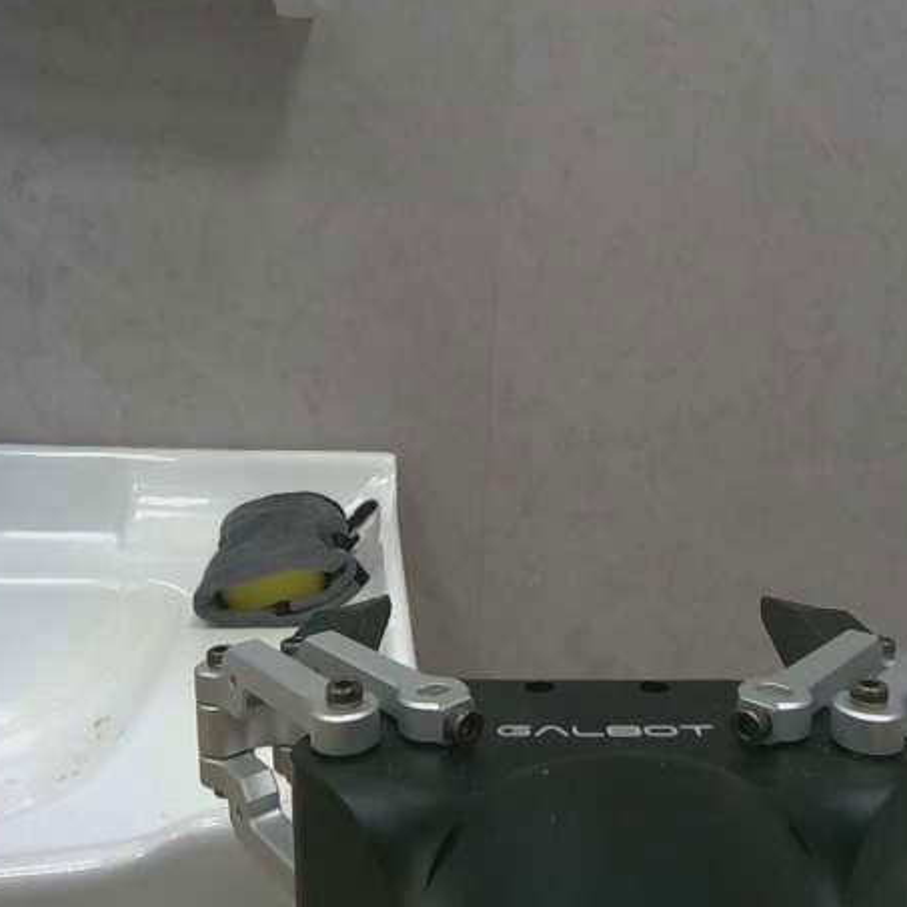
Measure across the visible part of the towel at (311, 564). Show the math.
Real size ≈ 10.2 cm
Edges: (214, 553), (369, 571)
Size in the image = √((369 - 214)² + (571 - 553)²) = 156 px
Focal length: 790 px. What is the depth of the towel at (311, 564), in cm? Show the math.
Distance from the camera = focal length × real size / size in the image = 790 × 10.2 / 156 = 51.7 cm
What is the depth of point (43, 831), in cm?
27.3
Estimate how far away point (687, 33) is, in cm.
71.3
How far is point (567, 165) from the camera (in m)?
0.711
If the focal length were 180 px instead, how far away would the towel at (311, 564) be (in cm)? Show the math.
Distance from the camera = focal length × real size / size in the image = 180 × 10.2 / 156 = 11.8 cm
